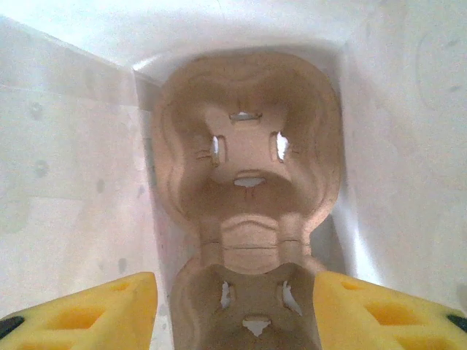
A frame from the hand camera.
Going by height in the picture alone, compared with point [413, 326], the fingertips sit higher.
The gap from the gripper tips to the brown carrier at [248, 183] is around 4.3 in.
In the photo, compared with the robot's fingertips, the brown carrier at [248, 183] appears higher.
